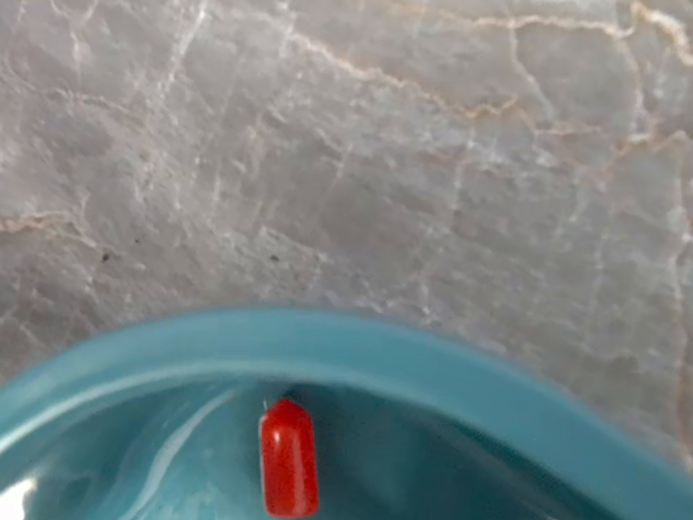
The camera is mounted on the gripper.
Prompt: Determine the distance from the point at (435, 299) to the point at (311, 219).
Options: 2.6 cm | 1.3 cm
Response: 2.6 cm

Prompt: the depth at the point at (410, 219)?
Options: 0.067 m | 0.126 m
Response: 0.126 m

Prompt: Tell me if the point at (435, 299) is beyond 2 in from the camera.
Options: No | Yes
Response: Yes

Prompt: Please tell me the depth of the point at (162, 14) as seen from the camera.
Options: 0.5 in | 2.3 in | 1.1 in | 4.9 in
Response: 4.9 in

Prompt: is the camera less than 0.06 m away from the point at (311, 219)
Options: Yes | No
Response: No

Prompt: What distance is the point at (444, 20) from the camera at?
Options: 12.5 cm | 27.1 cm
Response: 12.5 cm

